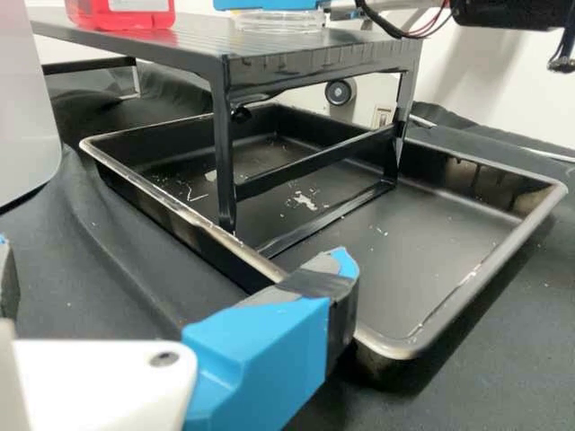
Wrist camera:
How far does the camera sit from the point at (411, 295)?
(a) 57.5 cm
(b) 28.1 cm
b
